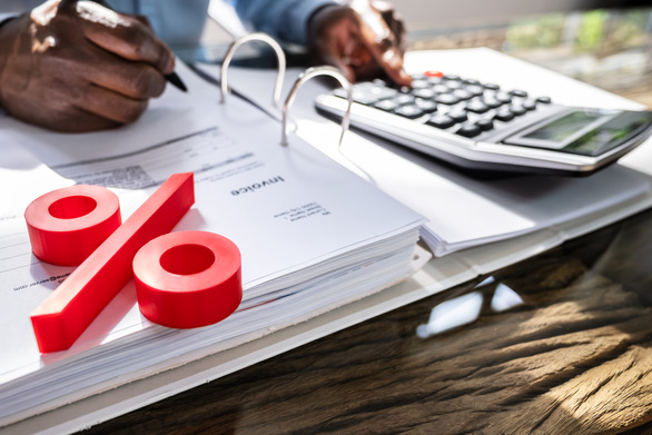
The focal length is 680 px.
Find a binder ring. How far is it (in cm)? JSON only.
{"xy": [308, 77], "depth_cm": 34.9}
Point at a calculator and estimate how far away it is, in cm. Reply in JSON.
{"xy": [493, 125], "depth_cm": 37.0}
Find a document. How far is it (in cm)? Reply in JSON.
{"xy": [235, 201], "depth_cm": 29.9}
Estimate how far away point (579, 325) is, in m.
0.284
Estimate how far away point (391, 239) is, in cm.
28.0
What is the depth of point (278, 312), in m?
0.262
